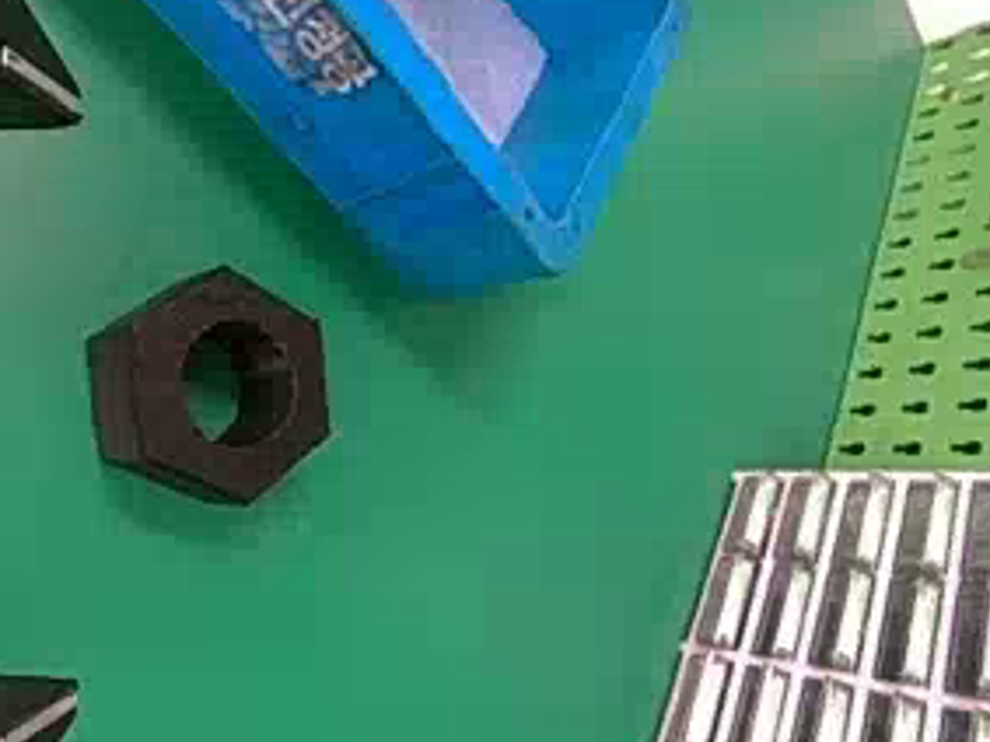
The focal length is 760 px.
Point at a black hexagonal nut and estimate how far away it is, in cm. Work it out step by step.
Position in the image: (215, 306)
Edges: (92, 398), (322, 377)
Size in the image = sqrt((322 - 92)^2 + (398 - 377)^2) = 231 px
Actual size: about 9.3 cm
Distance = focal length * actual size / size in the image = 760 * 9.3 / 231 = 30.6 cm
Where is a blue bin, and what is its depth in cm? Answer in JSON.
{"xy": [449, 89], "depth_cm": 31.5}
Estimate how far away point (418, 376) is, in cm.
43.3
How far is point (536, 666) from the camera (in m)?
0.48
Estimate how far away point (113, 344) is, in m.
0.29
